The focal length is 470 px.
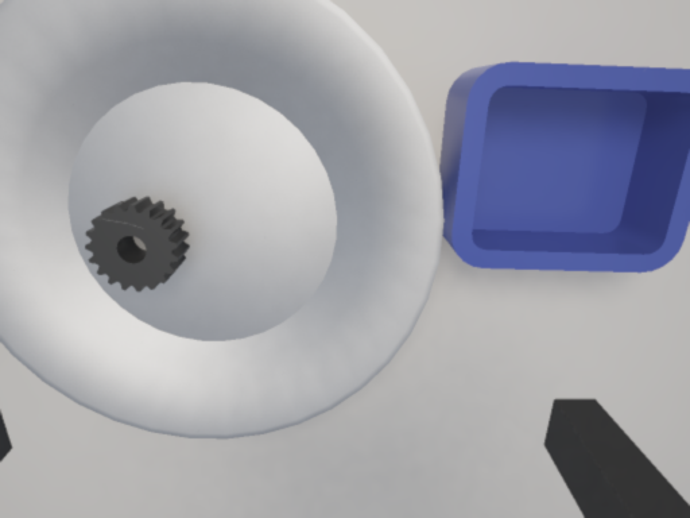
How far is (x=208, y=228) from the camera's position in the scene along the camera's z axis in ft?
0.71

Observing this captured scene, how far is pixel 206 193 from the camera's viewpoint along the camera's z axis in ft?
0.70

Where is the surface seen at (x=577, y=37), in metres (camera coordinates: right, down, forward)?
(0.097, -0.093, 0.198)

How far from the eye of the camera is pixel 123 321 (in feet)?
0.76

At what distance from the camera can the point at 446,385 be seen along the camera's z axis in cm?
25.3

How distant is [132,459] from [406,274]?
18.7 centimetres

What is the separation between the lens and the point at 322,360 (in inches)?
9.09

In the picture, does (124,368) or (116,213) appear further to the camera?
(124,368)

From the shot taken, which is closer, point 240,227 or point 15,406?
point 240,227

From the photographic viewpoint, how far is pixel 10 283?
213mm

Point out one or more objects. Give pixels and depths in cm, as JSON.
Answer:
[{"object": "gear", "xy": [127, 252], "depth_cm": 20.9}, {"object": "plate", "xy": [254, 190], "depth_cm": 21.3}, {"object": "tray", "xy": [566, 166], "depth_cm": 21.3}]

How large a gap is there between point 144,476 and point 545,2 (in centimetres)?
30.9

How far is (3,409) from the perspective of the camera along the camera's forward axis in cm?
25.2

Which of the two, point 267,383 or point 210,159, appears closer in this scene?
point 210,159

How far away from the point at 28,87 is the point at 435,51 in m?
0.17

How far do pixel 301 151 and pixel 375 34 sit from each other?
5.7 centimetres

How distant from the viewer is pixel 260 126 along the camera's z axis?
0.20 m

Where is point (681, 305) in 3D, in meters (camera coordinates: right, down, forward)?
(0.170, 0.024, 0.240)
